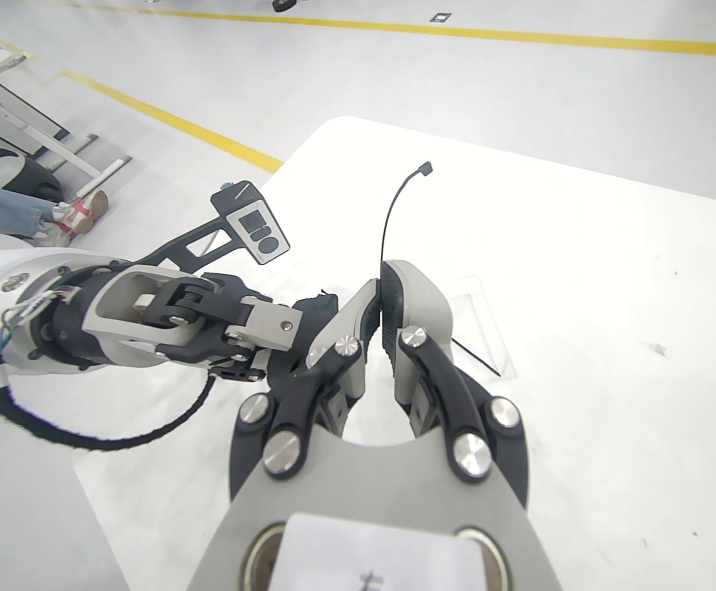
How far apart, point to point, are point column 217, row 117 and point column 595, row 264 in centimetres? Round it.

251 centimetres

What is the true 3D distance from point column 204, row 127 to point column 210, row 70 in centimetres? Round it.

90 centimetres

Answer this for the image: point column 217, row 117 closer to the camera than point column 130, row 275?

No

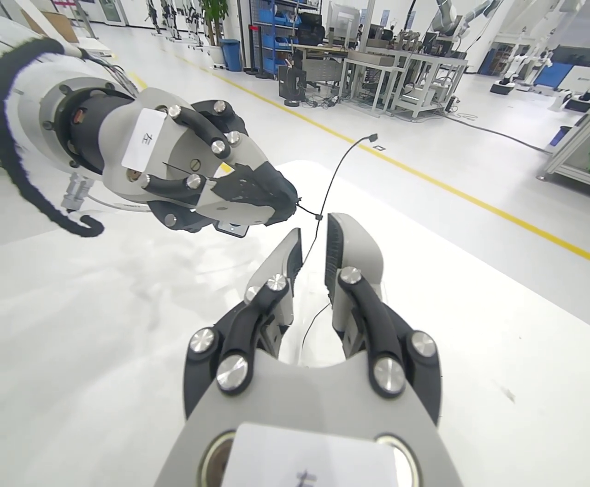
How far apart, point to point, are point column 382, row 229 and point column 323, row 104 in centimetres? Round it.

381 centimetres

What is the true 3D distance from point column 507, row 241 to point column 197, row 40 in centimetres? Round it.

725 centimetres

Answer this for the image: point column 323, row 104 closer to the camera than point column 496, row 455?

No

